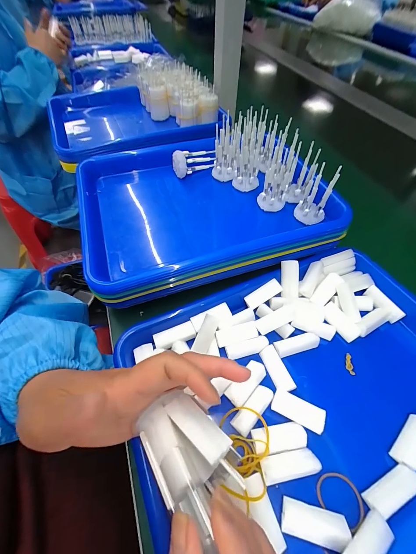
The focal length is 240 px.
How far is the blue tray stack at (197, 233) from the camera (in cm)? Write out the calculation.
Endpoints: (85, 279), (348, 204)
True size ≈ 39.2 cm
Size in the image = √((348 − 85)² + (279 − 204)²) = 273 px
Distance = focal length × true size ÷ size in the image = 240 × 39.2 ÷ 273 = 34.5 cm
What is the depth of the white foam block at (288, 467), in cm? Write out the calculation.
Endpoints: (263, 473), (318, 458)
True size ≈ 4.7 cm
Size in the image = √((318 − 263)² + (473 − 458)²) = 57 px
Distance = focal length × true size ÷ size in the image = 240 × 4.7 ÷ 57 = 19.8 cm
